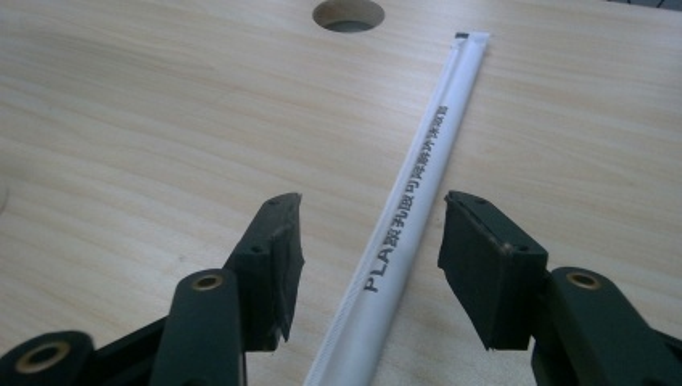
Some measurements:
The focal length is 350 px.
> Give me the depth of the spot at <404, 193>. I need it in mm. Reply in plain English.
From the viewpoint of this photo, the spot at <404, 193> is 142 mm away.
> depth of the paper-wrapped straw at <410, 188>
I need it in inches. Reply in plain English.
The estimated depth of the paper-wrapped straw at <410, 188> from the camera is 5.6 in.
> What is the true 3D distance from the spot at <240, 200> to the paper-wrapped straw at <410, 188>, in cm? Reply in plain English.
distance from the spot at <240, 200> to the paper-wrapped straw at <410, 188> is roughly 7.2 cm
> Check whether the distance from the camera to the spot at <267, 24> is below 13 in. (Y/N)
Y
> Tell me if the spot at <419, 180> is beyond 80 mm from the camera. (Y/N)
Y
